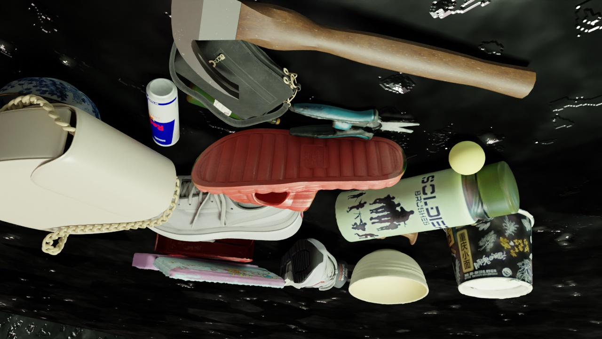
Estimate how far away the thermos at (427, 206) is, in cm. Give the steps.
Edge pixels: (335, 215), (517, 187)
Actual size parallel to the image plane ≈ 24.8 cm
Size in pixels = √((517 - 335)² + (215 - 187)²) = 184 px
Focal length ≈ 430 px
Distance from the camera = focal length × actual size / size in pixels = 430 × 24.8 / 184 = 58.0 cm
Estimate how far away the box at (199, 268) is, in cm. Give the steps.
Edge pixels: (132, 262), (284, 279)
Actual size parallel to the image plane ≈ 24.7 cm
Size in pixels = √((284 - 132)² + (279 - 262)²) = 153 px
Distance from the camera = focal length × actual size / size in pixels = 430 × 24.7 / 153 = 69.4 cm
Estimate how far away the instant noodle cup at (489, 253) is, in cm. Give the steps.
Edge pixels: (444, 231), (531, 231)
Actual size parallel to the image plane ≈ 13.6 cm
Size in pixels = 531 - 444 = 87 px
Distance from the camera = focal length × actual size / size in pixels = 430 × 13.6 / 87 = 67.2 cm
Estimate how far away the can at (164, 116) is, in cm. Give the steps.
Edge pixels: (160, 78), (164, 146)
Actual size parallel to the image plane ≈ 7.9 cm
Size in pixels = √((164 - 160)² + (146 - 78)²) = 68 px
Distance from the camera = focal length × actual size / size in pixels = 430 × 7.9 / 68 = 50.0 cm
